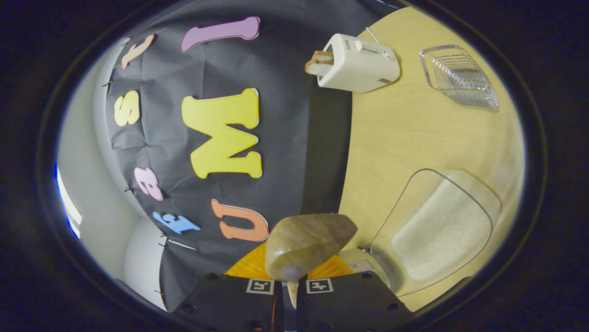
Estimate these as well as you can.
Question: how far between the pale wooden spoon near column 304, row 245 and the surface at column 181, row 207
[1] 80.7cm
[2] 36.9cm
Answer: 1

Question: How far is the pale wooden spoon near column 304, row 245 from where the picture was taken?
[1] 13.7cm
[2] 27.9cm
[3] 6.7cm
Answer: 3

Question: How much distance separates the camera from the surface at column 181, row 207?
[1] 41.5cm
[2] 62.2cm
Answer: 2

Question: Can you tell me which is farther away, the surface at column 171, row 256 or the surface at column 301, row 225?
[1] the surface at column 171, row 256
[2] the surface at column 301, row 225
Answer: 1

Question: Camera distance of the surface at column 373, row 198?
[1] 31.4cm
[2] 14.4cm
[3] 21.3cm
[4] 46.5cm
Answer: 4

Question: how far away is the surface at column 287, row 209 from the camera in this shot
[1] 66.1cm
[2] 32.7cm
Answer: 1

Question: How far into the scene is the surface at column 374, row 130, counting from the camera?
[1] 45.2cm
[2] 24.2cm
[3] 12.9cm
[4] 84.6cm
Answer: 1

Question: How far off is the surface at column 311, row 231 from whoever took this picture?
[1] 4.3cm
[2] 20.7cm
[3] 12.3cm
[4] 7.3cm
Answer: 4

